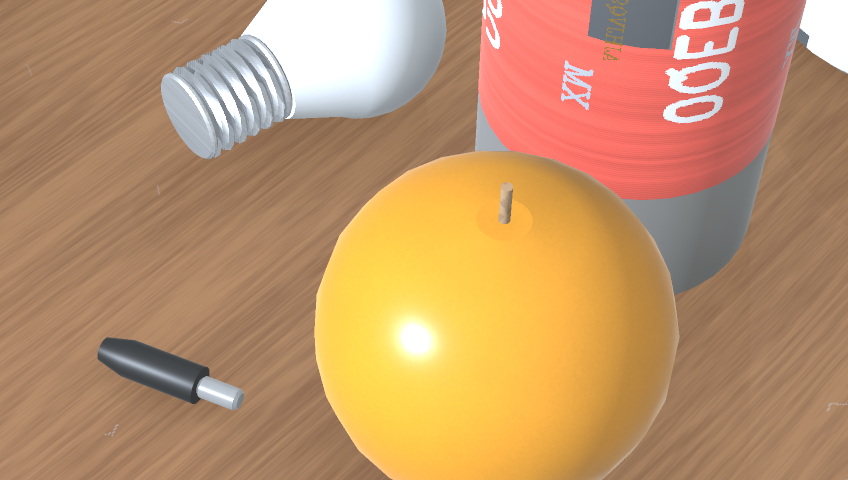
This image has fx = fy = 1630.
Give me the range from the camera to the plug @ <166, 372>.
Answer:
0.395 m
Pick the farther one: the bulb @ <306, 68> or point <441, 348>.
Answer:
The bulb @ <306, 68>
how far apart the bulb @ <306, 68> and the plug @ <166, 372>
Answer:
0.090 m
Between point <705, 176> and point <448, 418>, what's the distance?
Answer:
0.099 m
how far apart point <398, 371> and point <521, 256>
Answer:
0.035 m
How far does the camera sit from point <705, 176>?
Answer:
0.390 m
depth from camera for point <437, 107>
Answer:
0.467 m
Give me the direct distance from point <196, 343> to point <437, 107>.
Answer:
0.105 m
